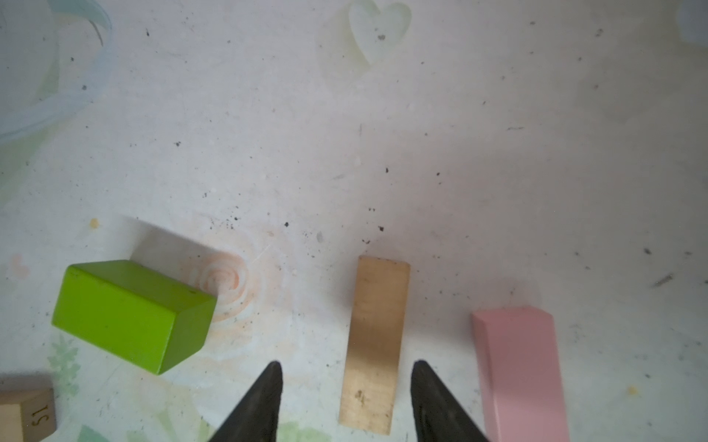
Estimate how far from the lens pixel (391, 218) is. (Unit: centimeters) 13.0 centimeters
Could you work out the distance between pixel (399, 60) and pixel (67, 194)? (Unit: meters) 0.210 meters
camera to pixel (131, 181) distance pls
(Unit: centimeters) 14.7 centimeters
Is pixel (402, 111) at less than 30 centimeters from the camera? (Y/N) Y
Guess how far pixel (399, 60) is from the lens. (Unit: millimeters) 131 millimeters
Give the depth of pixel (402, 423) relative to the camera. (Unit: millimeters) 127 millimeters
